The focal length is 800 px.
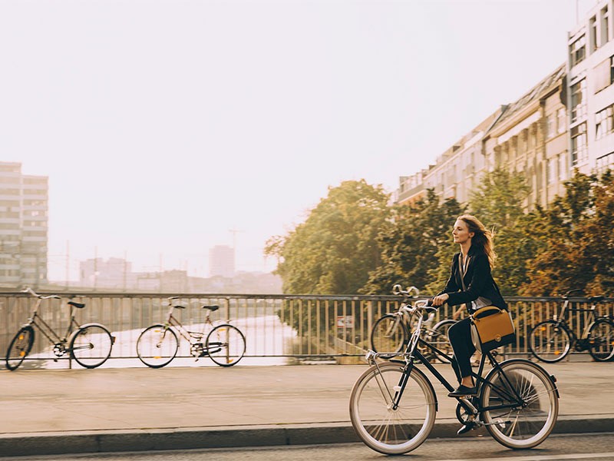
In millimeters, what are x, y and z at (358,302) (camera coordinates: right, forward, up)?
(918, 14219, -1272)

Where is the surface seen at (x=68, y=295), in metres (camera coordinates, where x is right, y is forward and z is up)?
(-3.93, 13.23, -1.07)

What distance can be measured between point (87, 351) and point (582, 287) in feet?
53.1

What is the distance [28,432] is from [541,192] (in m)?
57.4

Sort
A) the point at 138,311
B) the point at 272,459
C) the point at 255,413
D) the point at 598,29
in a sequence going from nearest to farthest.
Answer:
the point at 272,459
the point at 255,413
the point at 138,311
the point at 598,29

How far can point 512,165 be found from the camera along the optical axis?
68062 mm

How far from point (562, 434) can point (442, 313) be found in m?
8.15

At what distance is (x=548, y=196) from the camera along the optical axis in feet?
192

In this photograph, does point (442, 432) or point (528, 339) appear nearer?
point (442, 432)

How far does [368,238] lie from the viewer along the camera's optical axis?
61.3 meters

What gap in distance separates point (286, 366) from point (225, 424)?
19.3ft

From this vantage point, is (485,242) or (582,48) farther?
(582,48)

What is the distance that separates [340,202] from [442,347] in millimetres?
51990

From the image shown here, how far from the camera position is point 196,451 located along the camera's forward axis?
6.83 meters

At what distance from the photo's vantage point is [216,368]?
13250 millimetres

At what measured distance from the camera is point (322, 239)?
62.5m

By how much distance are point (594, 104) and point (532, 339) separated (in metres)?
39.9

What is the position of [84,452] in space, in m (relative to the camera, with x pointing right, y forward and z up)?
(-1.87, 6.72, -1.86)

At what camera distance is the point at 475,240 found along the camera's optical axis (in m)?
6.93

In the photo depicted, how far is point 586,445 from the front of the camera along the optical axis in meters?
7.15

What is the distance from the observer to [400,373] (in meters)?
6.61

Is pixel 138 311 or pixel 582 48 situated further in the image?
pixel 582 48

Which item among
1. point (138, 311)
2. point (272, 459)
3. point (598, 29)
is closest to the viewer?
point (272, 459)
